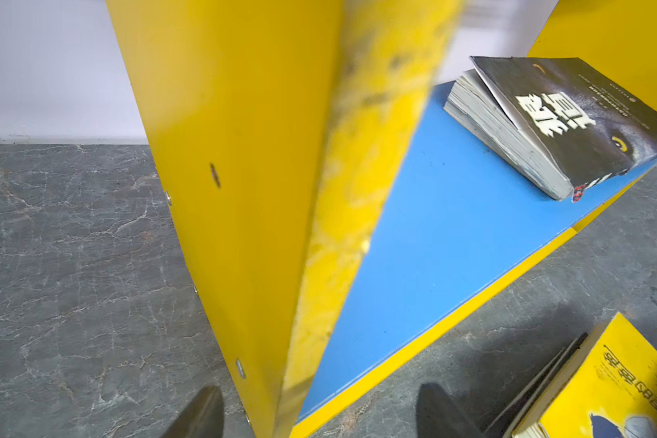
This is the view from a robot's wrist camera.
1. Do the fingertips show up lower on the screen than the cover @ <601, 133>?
yes
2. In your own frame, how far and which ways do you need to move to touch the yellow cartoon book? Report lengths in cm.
right: 21.2, down: 16.0 and forward: 8.7
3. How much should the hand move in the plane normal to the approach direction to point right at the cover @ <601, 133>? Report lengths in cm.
right: 25.2 and up: 2.6
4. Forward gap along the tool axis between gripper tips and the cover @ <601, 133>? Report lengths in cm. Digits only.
21.5
